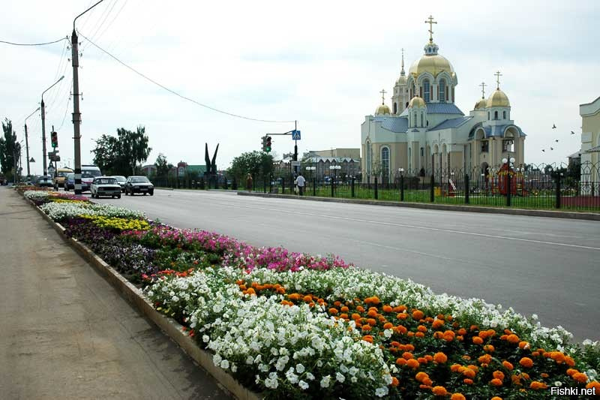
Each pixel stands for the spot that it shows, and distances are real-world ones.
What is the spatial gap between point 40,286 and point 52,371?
4.19 meters

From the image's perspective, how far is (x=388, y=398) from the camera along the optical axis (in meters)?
3.48

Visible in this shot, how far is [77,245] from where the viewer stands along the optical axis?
40.6 feet

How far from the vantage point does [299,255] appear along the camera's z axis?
8430 mm

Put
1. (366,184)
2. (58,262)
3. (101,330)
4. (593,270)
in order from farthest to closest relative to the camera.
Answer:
1. (366,184)
2. (58,262)
3. (593,270)
4. (101,330)

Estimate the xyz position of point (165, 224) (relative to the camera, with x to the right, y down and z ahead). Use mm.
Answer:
(-3732, 686, 16703)

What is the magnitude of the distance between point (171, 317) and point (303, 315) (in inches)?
79.5

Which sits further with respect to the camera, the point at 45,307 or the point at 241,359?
the point at 45,307

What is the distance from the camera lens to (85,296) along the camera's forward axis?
785 centimetres

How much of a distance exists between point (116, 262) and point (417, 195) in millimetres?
25157

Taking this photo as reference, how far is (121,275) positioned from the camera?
8.43 m

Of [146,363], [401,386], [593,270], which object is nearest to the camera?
[401,386]

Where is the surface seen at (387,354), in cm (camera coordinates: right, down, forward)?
(59, 104, 406)

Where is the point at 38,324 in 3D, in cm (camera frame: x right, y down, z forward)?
(-281, 134, 648)

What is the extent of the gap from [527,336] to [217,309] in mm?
2371

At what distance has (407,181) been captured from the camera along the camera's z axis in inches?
1483

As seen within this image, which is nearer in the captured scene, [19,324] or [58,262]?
[19,324]

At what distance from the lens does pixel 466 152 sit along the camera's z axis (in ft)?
253

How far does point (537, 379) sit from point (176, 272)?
4.69 metres

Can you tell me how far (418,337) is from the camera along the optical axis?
4.48 m

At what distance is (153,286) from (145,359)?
1484 mm

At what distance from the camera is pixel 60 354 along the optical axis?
538cm
